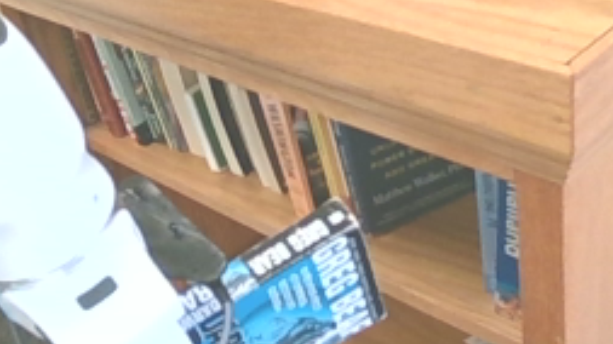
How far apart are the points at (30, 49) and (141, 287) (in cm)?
13.5
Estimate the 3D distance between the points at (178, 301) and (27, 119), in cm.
12.3
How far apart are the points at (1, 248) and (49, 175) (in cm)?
5.0
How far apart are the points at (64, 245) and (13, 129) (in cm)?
7.7
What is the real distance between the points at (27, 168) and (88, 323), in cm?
9.0
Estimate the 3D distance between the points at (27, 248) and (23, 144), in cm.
6.5
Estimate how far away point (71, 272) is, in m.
0.496
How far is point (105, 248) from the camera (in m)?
0.504
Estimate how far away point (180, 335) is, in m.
0.508
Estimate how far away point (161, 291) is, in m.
0.497
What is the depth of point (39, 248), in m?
0.481
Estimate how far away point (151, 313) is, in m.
0.490
